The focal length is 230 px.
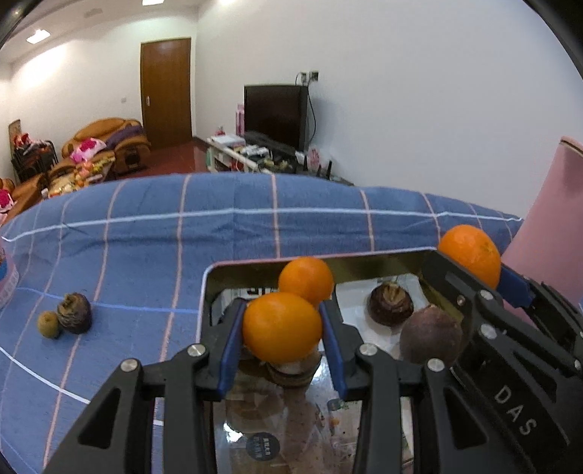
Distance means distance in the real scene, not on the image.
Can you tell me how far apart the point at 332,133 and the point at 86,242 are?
139.0cm

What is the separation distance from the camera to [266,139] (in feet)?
5.402

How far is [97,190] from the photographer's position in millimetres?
203

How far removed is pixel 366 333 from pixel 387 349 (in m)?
0.022

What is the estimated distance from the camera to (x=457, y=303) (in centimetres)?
8.1

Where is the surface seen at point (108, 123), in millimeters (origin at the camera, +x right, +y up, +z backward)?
(-2732, 1778, -2357)

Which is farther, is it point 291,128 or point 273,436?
point 291,128

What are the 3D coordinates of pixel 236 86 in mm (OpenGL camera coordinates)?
(-573, 1648, -2077)

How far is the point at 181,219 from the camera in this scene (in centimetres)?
19.7

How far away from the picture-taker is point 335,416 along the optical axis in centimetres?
10.9

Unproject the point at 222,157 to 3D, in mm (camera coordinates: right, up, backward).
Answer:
(-616, 718, -1937)

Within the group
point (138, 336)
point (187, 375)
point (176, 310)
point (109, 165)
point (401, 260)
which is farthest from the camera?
point (109, 165)

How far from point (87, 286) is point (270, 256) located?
19.2 cm

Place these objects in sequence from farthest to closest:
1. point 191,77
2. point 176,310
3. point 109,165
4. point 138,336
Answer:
point 191,77 → point 109,165 → point 176,310 → point 138,336

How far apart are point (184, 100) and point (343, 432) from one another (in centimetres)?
444.8

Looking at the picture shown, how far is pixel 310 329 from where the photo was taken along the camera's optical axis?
0.322 ft

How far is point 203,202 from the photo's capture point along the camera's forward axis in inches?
8.07

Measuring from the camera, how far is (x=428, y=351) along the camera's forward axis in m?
0.112

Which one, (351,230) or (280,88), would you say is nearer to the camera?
(351,230)

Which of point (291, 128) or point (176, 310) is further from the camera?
point (291, 128)

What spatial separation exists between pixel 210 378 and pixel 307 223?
0.533 ft

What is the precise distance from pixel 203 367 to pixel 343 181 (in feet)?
4.473

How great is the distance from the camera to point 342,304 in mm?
181
